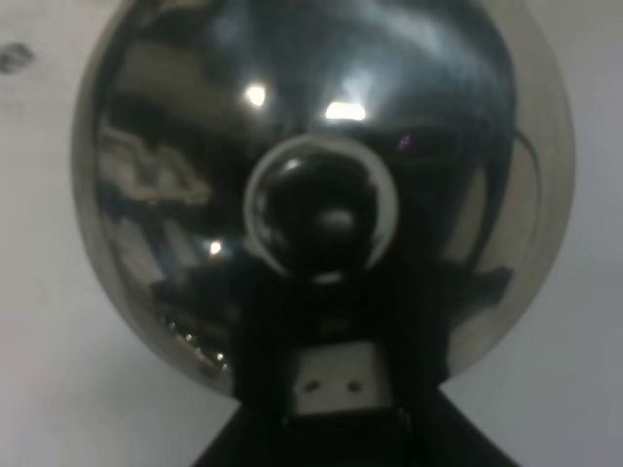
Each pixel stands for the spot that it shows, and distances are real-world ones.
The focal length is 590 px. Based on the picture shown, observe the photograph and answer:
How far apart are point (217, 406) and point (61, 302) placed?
3.69 inches

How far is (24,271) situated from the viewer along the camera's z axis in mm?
212

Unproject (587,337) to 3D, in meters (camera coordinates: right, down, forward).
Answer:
(0.119, 0.045, 0.261)

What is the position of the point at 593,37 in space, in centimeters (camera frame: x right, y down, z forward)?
(12.4, -8.8, 26.5)

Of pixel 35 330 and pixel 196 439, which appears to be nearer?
pixel 35 330

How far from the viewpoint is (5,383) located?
0.224 m

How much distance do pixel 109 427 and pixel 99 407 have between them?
1.2 cm

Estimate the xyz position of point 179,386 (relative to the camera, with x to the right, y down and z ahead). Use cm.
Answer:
(-6.0, 6.8, 26.6)

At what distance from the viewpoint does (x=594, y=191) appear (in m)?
0.262

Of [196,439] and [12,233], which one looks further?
[196,439]

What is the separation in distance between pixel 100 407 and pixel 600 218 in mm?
228

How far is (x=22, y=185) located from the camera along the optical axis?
20.1cm

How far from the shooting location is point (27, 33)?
186 mm

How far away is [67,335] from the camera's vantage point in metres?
0.229

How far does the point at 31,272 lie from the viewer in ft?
0.701

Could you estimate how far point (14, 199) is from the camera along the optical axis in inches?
7.94

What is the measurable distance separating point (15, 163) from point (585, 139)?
22.8 centimetres

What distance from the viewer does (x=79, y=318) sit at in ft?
0.752

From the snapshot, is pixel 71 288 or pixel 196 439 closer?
pixel 71 288
